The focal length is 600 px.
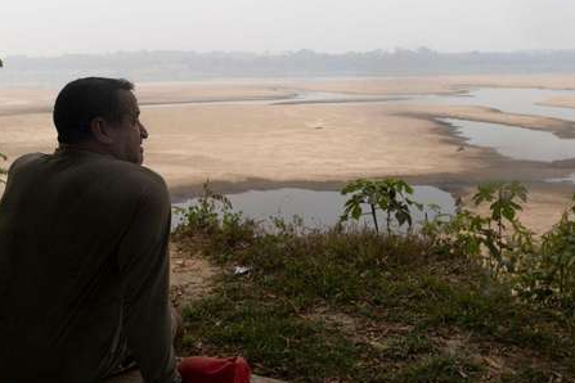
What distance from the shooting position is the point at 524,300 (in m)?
4.94

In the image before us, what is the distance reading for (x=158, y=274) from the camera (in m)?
2.26

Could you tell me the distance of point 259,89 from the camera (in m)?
68.7

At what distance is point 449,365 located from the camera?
3.88 metres

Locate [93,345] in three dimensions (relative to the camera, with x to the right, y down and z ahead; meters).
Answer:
(-0.74, 0.59, 2.51)

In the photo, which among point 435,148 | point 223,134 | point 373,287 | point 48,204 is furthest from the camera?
point 223,134

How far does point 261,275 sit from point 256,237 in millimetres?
1169

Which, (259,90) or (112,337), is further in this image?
(259,90)

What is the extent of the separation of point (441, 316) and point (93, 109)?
126 inches

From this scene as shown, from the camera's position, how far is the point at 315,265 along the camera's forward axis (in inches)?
224

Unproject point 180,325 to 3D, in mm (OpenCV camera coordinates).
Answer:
(-599, 768, 3643)

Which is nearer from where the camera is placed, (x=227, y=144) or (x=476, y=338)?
(x=476, y=338)

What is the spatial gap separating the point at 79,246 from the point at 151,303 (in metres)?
0.35

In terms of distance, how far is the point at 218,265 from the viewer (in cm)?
622

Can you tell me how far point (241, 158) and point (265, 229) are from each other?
15.4m

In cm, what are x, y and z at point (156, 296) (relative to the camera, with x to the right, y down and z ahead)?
(-45, 37, 225)

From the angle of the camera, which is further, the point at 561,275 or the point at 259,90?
the point at 259,90

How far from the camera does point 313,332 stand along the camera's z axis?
4.44 m

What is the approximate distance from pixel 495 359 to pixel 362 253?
205 centimetres

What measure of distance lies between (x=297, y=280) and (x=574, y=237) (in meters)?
2.40

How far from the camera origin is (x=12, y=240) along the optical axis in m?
2.42

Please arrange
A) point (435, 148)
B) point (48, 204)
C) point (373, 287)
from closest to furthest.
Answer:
point (48, 204) < point (373, 287) < point (435, 148)

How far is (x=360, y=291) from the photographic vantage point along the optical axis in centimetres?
516
